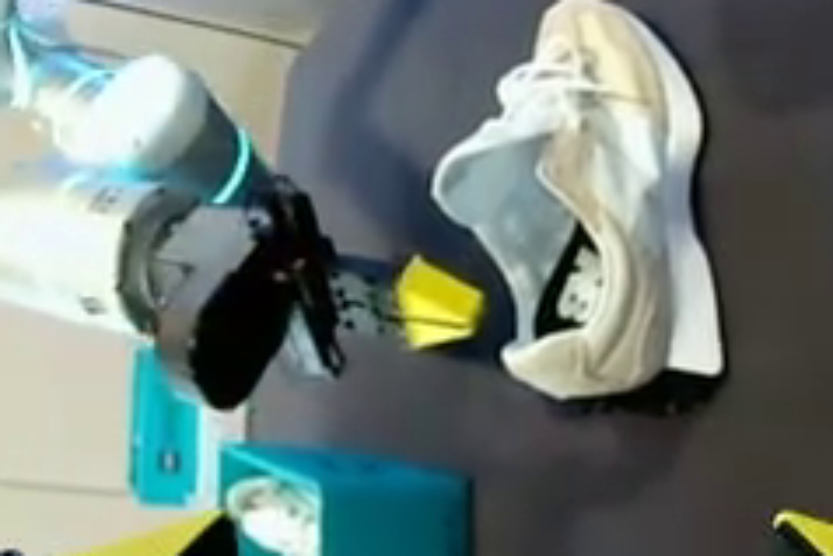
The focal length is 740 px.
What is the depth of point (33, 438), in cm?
203.0
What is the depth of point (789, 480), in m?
0.370
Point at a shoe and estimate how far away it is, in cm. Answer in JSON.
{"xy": [582, 197], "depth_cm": 40.2}
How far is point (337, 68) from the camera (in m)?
1.053
